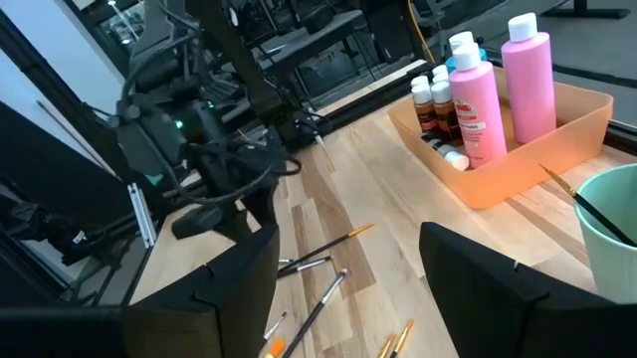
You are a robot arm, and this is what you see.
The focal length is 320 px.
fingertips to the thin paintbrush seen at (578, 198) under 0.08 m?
no
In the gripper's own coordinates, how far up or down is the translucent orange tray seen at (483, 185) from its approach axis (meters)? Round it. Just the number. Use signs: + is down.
0.08
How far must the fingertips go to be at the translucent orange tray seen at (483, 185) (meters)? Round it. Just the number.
0.30
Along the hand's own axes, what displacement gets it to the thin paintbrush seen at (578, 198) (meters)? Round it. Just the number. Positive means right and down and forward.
0.16, 0.03, 0.10
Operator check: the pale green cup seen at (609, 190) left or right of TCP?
right
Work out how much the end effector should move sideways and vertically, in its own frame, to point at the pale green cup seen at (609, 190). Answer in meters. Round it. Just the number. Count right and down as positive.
0.19, 0.03
